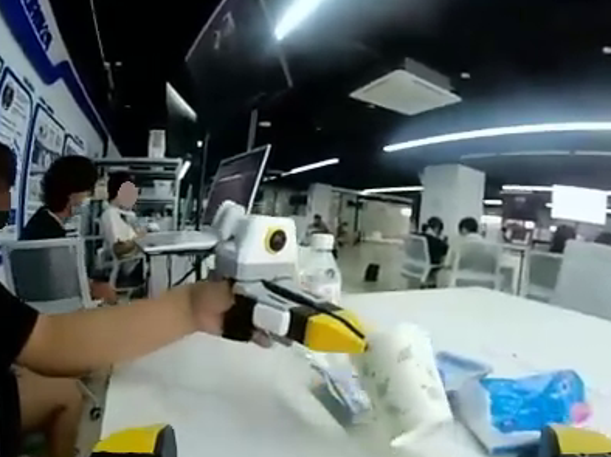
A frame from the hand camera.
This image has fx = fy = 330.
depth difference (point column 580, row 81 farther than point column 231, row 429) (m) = 1.96
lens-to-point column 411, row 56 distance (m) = 2.92
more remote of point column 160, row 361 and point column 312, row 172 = point column 312, row 172
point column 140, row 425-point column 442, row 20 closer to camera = point column 140, row 425
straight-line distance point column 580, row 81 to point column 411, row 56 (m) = 1.79
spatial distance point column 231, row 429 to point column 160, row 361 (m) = 0.19
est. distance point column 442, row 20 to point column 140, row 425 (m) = 3.09
